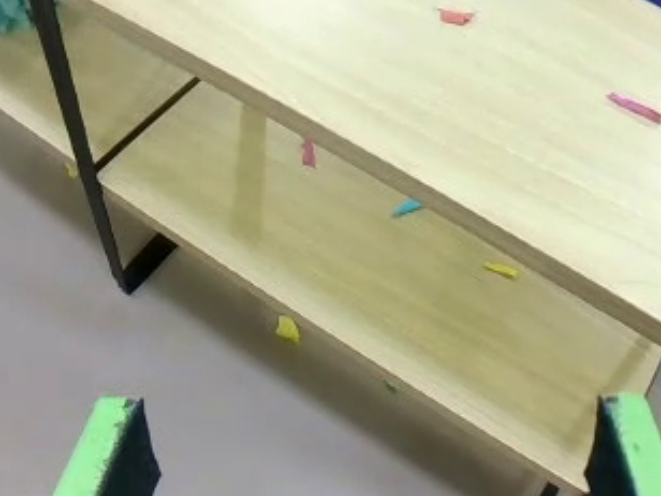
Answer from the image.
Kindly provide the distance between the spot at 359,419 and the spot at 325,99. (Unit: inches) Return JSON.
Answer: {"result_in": 13.6}
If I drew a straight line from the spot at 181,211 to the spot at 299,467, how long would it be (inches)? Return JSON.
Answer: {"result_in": 8.8}
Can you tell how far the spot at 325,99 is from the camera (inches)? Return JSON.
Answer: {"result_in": 13.5}
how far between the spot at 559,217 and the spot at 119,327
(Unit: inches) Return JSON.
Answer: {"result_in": 17.3}
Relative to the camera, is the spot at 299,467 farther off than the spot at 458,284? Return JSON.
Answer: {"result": true}
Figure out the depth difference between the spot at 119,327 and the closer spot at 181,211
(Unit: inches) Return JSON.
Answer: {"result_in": 5.0}
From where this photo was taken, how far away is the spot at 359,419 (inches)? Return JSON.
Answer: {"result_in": 24.4}
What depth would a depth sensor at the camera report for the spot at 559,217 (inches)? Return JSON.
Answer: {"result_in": 12.5}
